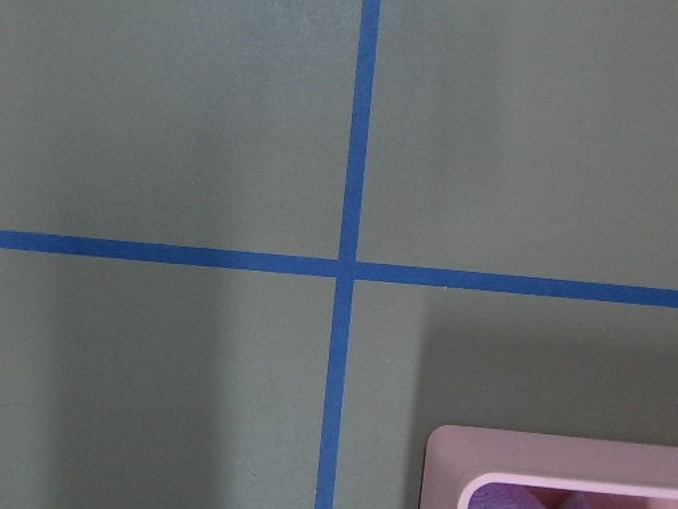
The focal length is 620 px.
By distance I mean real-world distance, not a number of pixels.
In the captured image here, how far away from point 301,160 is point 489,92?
11.1 centimetres

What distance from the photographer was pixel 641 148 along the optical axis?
1.150ft

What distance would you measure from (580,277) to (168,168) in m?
0.237

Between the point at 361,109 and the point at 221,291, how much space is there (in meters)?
0.127

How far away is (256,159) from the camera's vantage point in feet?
1.108

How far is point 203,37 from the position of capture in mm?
335

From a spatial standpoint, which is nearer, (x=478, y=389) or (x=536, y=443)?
(x=536, y=443)

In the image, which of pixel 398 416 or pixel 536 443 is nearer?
pixel 536 443

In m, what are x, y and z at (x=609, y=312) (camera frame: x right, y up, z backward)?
(0.152, -0.032, -0.351)

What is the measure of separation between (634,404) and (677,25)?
21.5cm

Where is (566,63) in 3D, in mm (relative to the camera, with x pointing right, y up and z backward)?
(127, 107, -348)

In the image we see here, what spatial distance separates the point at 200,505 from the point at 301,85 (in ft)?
0.780

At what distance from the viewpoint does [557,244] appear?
1.143ft

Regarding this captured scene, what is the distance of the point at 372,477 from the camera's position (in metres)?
0.343

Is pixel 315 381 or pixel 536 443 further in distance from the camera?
pixel 315 381

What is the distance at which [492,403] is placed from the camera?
34.7cm

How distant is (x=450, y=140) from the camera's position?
1.129ft

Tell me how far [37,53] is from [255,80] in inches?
4.68

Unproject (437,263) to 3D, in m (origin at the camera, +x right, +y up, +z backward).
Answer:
(0.055, -0.005, -0.344)

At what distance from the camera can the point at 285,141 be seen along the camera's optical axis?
33.9cm

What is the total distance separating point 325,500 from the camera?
1.122ft
